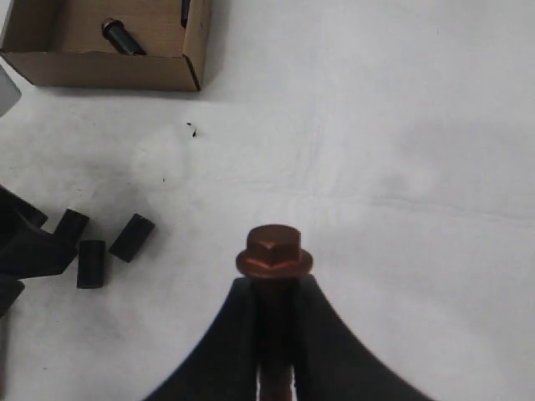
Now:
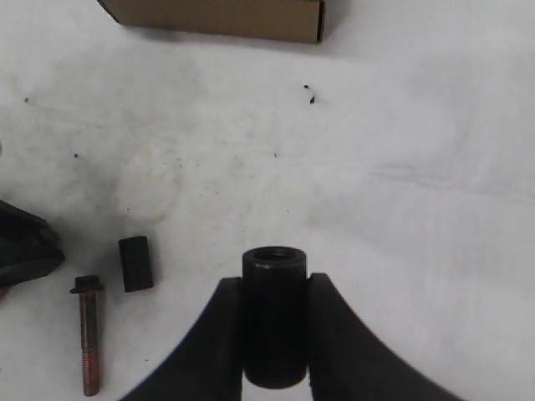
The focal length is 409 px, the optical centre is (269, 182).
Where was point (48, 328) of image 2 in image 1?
out of view
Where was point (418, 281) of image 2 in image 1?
hidden
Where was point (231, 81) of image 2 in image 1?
[126, 124]
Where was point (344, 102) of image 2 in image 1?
[220, 134]
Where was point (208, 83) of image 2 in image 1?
[107, 127]
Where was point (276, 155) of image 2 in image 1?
[164, 180]
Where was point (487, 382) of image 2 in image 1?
hidden
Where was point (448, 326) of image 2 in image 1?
hidden
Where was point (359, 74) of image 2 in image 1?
[230, 112]
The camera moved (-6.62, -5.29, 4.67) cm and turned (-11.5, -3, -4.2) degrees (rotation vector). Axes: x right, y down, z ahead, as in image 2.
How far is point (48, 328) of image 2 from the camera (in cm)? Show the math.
In image 1: out of view, so can't triangulate
Depth ≈ 26.4 cm
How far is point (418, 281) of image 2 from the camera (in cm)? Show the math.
In image 1: hidden, so can't triangulate
Depth ≈ 25.5 cm
